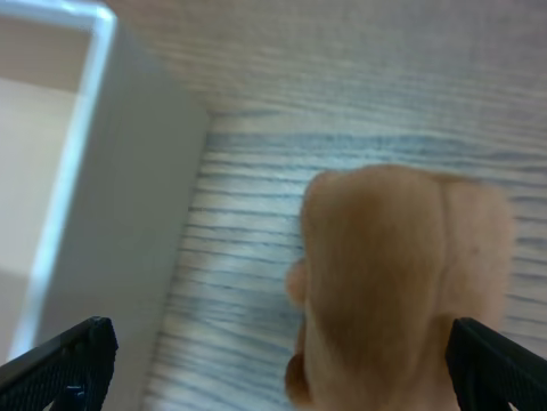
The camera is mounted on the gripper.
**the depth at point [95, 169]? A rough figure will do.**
That's 0.11 metres.

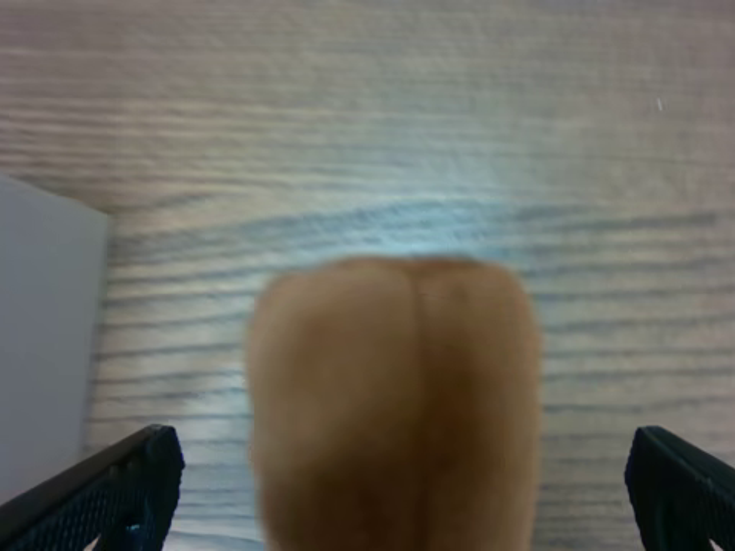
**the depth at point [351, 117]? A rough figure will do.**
That's 0.19 metres.

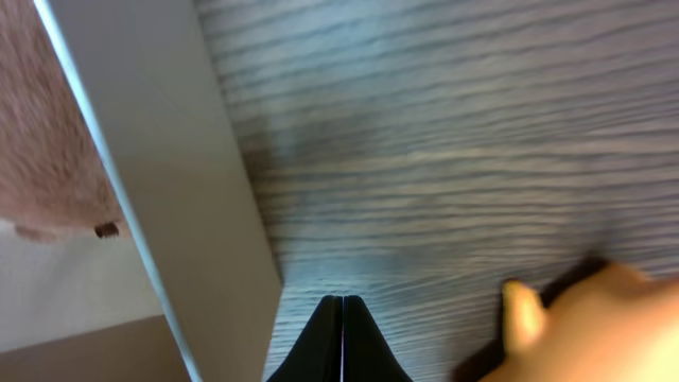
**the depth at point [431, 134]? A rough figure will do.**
That's 0.18 metres.

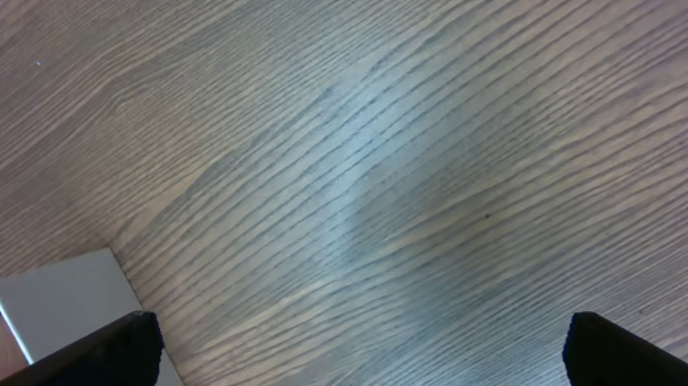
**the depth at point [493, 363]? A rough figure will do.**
That's 0.32 metres.

